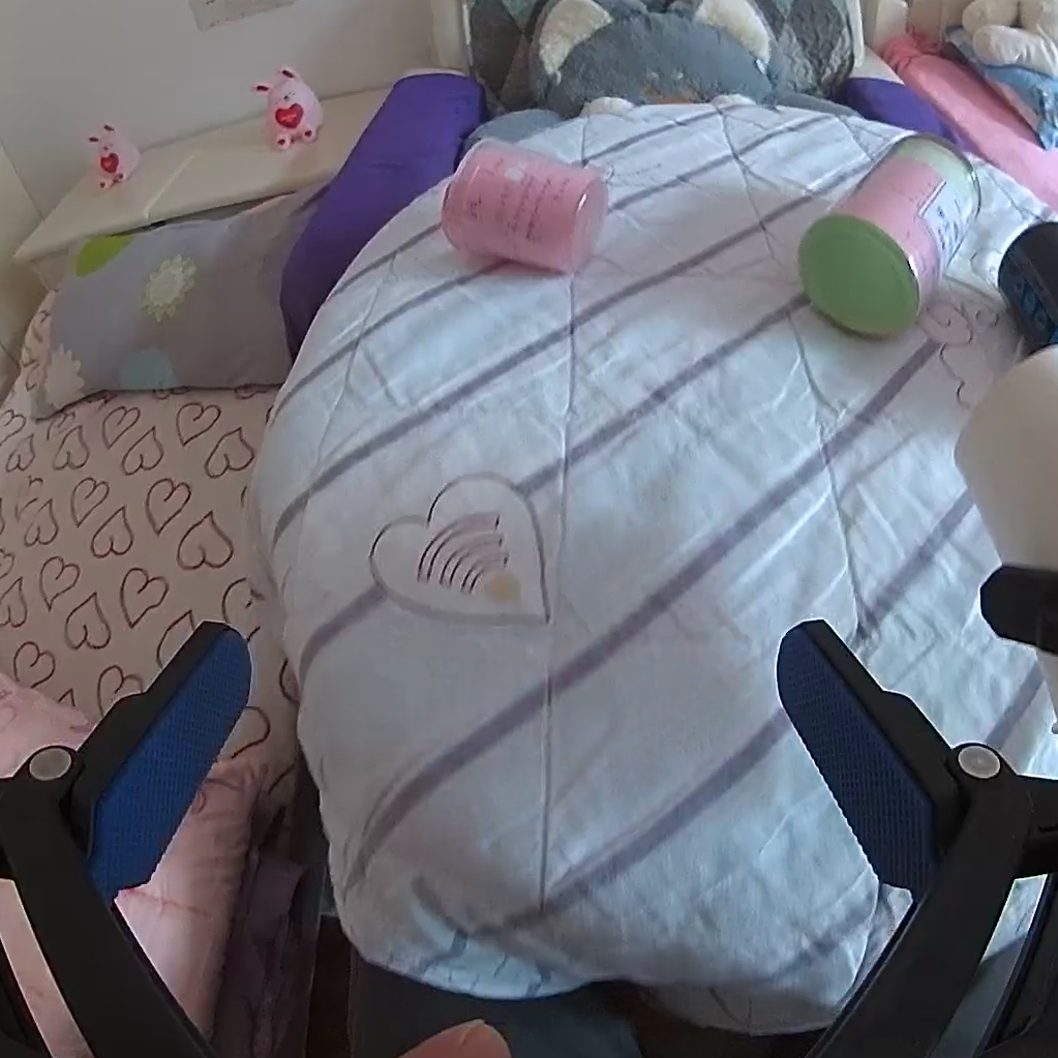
### What should the robot do to move the pink jar @ x=514, y=204 to where the grey plush toy @ x=601, y=46 is? Give the distances along the camera's left/right, up/down and forward/back.
Right: 13.4 cm, up: 47.3 cm and forward: 51.1 cm

### Considering the gripper fingers open to 10 cm, is the pink jar too wide to fit between them? Reply YES or NO.
NO

